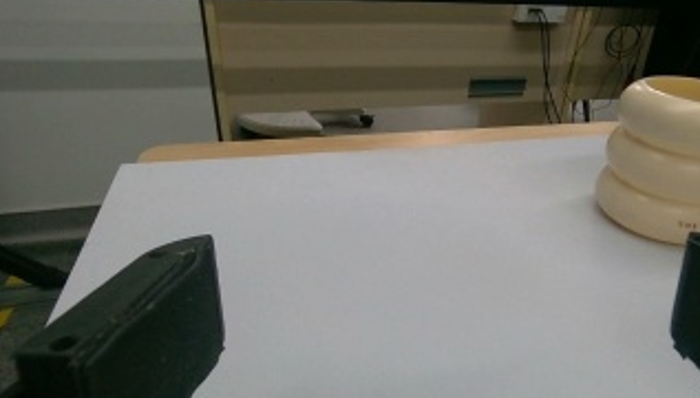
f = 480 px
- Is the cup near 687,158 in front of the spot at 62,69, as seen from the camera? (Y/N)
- Y
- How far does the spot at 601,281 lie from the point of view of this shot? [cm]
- Approximately 28.2cm.
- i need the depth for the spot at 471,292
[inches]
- Somewhere near 10.8in.
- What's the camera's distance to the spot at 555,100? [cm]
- Approximately 166.7cm.
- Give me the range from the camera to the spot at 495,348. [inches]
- Looks like 9.2in.
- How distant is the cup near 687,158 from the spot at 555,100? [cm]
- Roughly 150.4cm in a straight line.
